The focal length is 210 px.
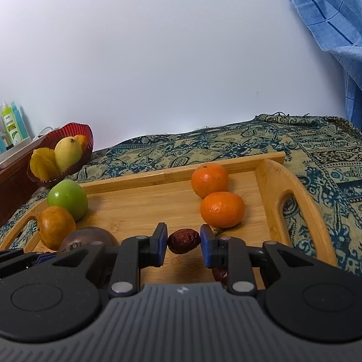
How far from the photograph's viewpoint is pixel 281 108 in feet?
1.771

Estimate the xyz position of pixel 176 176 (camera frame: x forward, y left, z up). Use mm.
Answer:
(275, 6, 6)

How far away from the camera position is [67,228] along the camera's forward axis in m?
0.203

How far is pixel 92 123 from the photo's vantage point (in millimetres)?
666

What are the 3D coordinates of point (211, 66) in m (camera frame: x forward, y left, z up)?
(0.515, -0.086, 0.323)

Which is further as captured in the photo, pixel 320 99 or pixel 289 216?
pixel 320 99

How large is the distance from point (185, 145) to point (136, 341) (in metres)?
0.407

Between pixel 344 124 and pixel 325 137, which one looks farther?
pixel 344 124

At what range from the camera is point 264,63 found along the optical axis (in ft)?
1.582

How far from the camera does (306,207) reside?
138 mm

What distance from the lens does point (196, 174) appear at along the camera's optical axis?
22.5cm

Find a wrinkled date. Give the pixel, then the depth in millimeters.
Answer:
[184, 241], 128 millimeters

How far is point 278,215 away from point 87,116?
2.264 feet

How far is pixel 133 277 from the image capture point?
2.49 inches

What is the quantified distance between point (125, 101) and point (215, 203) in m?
0.552

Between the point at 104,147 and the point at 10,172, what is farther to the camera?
the point at 104,147

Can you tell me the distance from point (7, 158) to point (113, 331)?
0.644 metres

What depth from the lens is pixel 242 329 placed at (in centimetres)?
3.9
